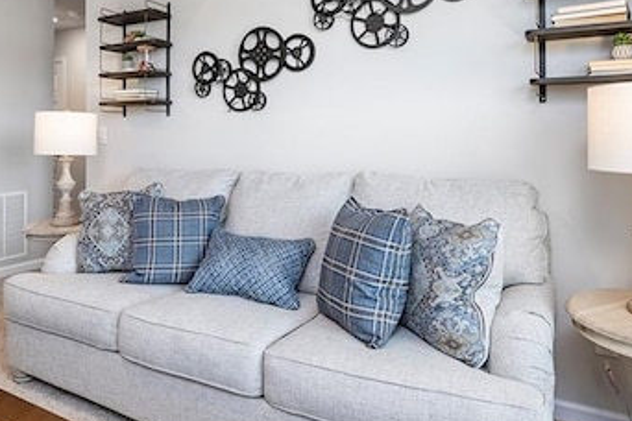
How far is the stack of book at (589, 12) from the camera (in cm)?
193.8
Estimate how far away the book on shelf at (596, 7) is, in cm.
193.7
